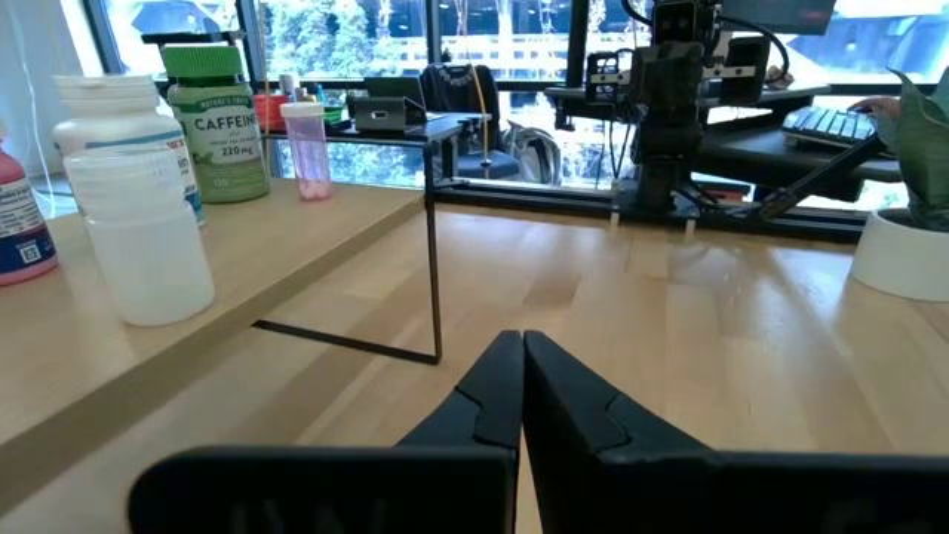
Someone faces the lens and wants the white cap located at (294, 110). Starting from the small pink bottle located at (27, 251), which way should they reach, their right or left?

left

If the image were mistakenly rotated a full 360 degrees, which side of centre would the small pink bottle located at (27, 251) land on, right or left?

left

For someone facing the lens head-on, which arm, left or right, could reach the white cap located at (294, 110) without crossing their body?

right

